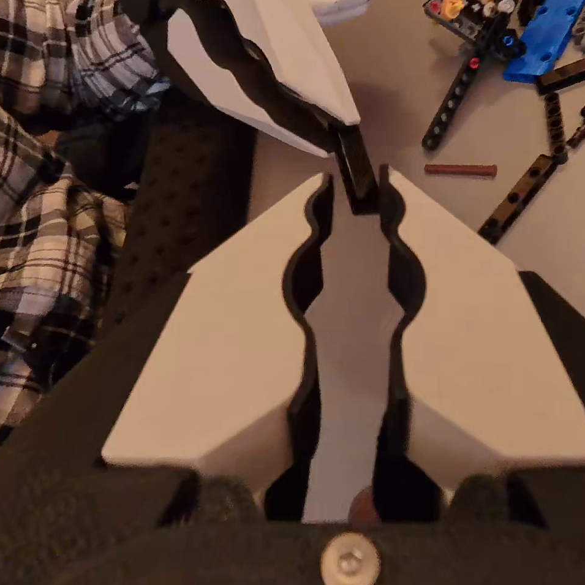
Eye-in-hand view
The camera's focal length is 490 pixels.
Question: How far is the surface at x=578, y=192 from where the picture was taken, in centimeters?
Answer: I'd say 20.4 centimeters.

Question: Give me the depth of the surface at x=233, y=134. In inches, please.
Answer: That's 13.6 inches.

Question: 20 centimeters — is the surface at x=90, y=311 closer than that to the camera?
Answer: No.

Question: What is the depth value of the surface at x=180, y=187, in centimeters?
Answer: Its depth is about 34.5 centimeters.

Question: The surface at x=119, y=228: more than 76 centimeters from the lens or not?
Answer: No.

